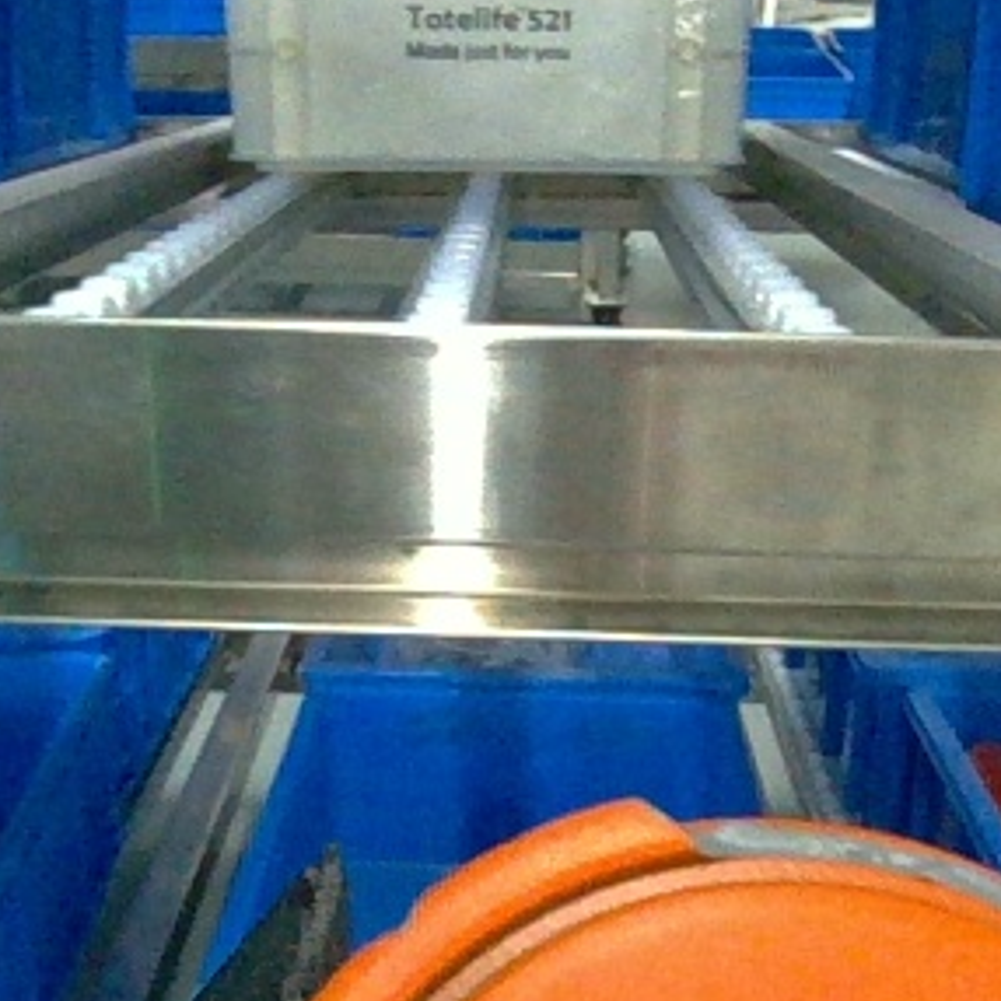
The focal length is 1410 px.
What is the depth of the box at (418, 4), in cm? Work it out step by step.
Real size ≈ 36.9 cm
Edges: (230, 2), (752, 8)
Apparent size = sqrt((752 - 230)^2 + (8 - 2)^2) = 522 px
Distance from the camera = focal length * real size / apparent size = 1410 * 36.9 / 522 = 99.7 cm
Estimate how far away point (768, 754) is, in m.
1.283
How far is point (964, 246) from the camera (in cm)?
58.5
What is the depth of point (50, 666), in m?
1.097
